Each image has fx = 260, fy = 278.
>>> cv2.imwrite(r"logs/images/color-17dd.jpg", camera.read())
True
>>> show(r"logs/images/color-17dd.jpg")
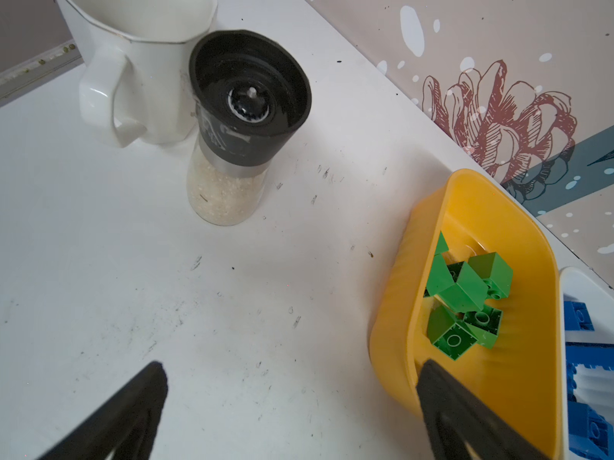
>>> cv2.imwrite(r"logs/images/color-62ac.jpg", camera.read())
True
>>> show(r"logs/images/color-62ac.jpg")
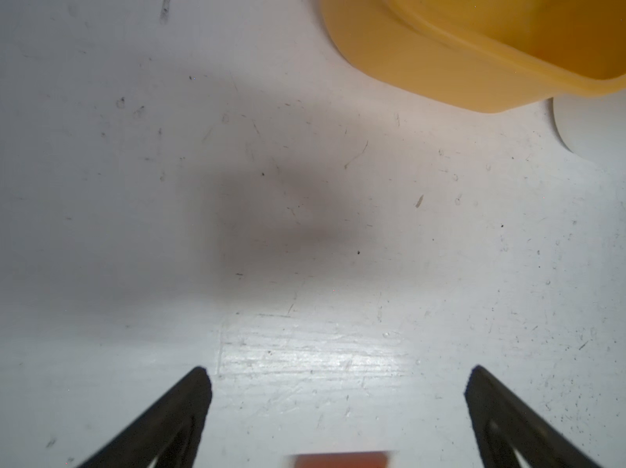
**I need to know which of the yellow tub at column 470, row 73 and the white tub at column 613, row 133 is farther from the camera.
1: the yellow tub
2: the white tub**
2: the white tub

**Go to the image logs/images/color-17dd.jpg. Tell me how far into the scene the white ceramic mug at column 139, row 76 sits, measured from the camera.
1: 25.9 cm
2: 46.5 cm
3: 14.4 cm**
3: 14.4 cm

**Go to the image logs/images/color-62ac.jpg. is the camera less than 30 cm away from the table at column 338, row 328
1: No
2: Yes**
2: Yes

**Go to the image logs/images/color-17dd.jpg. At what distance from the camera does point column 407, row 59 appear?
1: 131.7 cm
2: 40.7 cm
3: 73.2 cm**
2: 40.7 cm

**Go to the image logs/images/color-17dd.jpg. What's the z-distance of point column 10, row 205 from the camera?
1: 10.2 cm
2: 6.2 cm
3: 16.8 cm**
3: 16.8 cm

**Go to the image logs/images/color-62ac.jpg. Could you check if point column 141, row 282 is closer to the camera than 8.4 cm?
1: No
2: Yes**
1: No

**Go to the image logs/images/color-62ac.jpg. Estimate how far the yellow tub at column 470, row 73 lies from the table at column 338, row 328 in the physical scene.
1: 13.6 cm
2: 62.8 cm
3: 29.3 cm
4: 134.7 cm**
1: 13.6 cm

